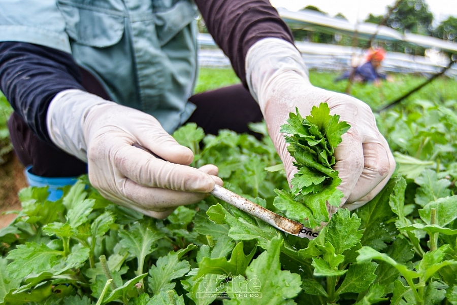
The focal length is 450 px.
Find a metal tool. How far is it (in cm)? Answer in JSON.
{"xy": [257, 209], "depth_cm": 43.1}
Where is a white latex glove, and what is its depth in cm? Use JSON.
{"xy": [126, 160], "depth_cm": 50.6}
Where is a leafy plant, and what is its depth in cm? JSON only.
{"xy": [313, 165], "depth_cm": 40.7}
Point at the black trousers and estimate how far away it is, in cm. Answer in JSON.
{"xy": [205, 116], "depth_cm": 95.2}
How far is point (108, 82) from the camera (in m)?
0.806
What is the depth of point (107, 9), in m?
0.752
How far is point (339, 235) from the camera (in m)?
0.382
